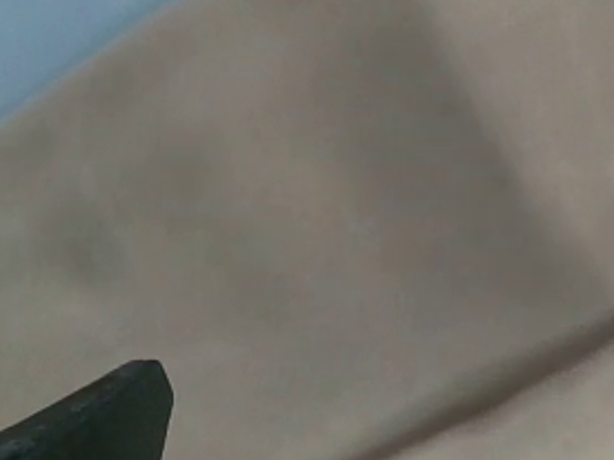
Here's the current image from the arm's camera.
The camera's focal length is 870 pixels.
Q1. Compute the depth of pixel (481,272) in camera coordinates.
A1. 0.16 m

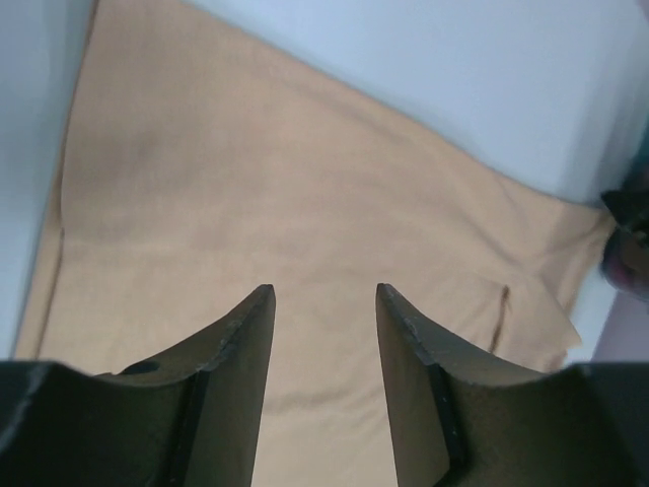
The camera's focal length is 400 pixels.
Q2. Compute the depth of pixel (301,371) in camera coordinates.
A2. 0.28 m

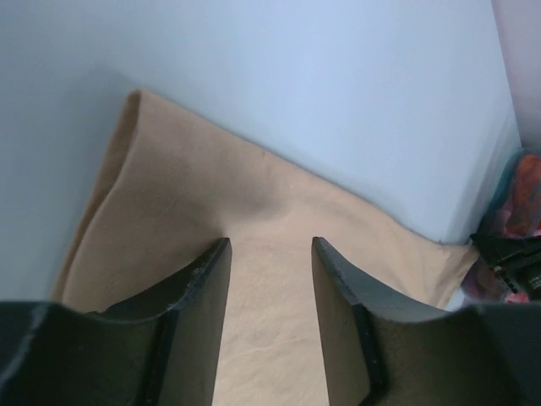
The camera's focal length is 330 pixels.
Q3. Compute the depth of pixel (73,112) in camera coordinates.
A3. 0.09 m

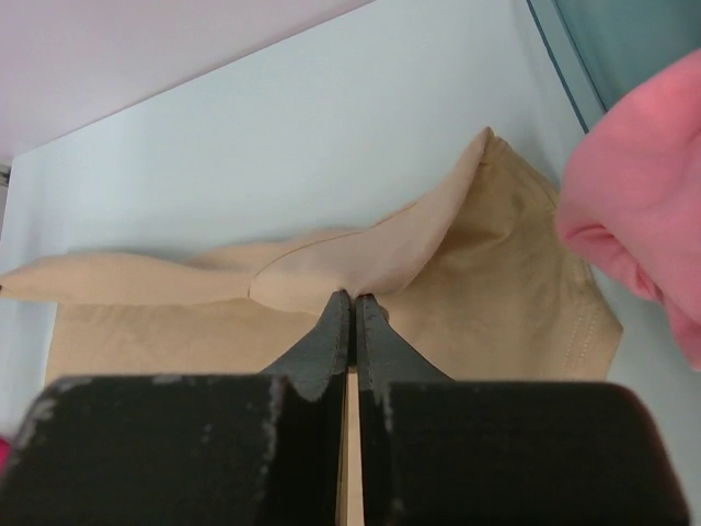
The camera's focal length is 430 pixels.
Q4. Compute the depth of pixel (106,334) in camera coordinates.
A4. 0.52 m

